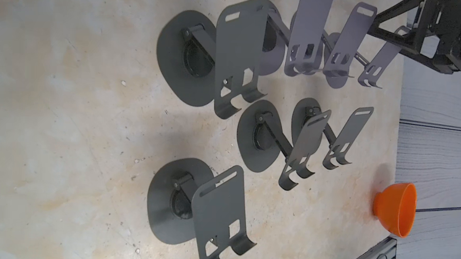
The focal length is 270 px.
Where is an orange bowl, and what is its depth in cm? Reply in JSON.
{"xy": [395, 202], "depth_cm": 54.7}
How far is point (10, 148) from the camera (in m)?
0.181
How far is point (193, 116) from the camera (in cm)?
27.2
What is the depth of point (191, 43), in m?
0.252
